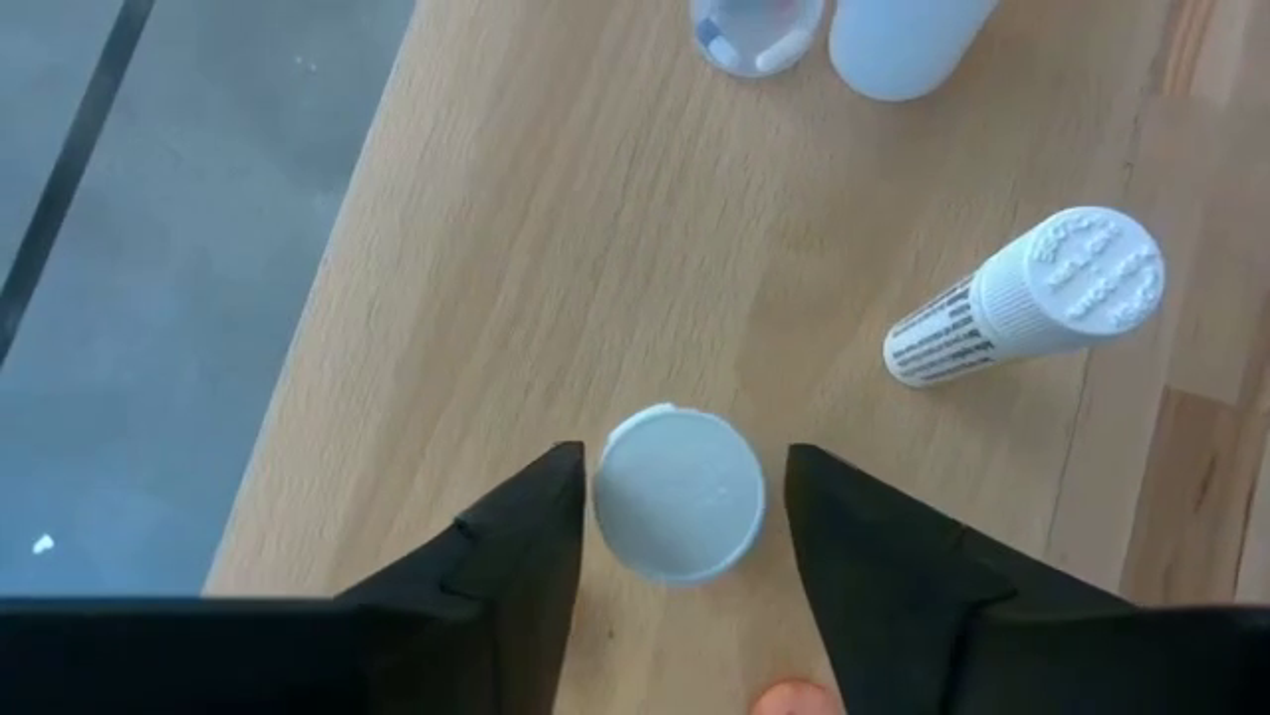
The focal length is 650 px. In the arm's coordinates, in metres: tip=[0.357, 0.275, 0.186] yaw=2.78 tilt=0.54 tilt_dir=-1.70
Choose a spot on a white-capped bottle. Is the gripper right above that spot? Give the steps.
White-capped bottle: at (677, 493)
Where the gripper would land: (698, 475)
Offset right in the image ~ -0.002 m
Offset up in the image ~ -0.003 m
Image right, in the arm's axes = (cos(yaw), sin(yaw)) = (cos(2.78), sin(2.78)) = (-0.935, 0.354)
Image up, in the arm's axes = (-sin(yaw), cos(yaw)) = (-0.354, -0.935)
Move = offset right * image right + offset up * image up = -0.002 * (-0.935, 0.354) + (-0.003) * (-0.354, -0.935) = (0.003, 0.002) m
New position = tip + move = (0.357, 0.275) + (0.003, 0.002) = (0.360, 0.277) m
Distance to move = sqrt(0.003**2 + 0.002**2) = 0.004 m
Lined up (within 0.02 m)? 0.004 < 0.02, so yes
